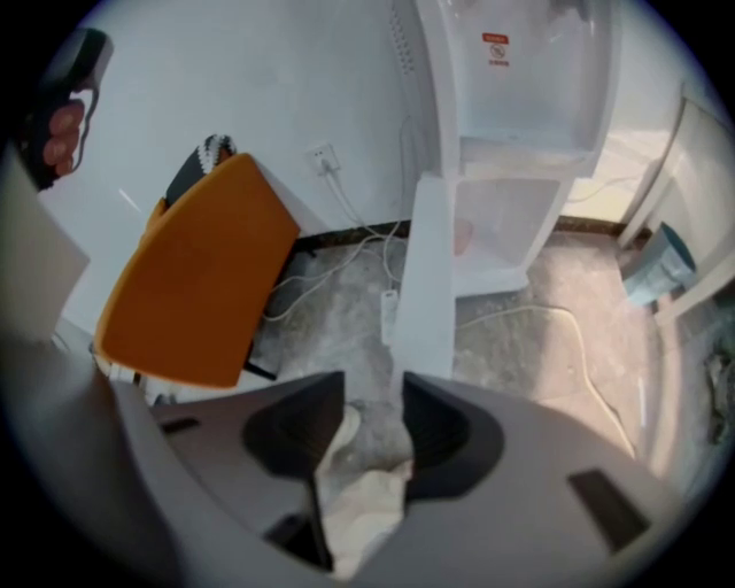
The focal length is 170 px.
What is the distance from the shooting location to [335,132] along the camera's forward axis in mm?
378

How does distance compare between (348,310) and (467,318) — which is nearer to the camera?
(467,318)

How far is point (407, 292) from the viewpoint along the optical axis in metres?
0.133

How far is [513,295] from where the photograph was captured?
464 mm

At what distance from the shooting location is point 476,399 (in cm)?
6.3

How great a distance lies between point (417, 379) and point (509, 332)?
0.510 m

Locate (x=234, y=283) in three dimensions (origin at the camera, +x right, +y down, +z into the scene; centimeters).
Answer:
(-39.6, -1.6, 42.8)

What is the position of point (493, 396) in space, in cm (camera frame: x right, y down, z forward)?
(5.8, 5.1, 6.3)

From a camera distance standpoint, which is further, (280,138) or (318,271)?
(318,271)

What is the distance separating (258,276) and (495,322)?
2.510 feet

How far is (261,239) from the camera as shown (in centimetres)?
51.9

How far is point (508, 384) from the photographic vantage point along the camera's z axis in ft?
1.167

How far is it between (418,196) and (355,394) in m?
0.515

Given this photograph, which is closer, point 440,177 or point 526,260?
point 440,177

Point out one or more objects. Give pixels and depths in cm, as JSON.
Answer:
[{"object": "open cabinet", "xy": [502, 231], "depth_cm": 39.6}, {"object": "floor", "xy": [346, 288], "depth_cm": 66.7}]

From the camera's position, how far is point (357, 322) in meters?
0.582

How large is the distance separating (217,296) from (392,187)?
0.618 metres

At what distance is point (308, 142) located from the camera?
1.324ft
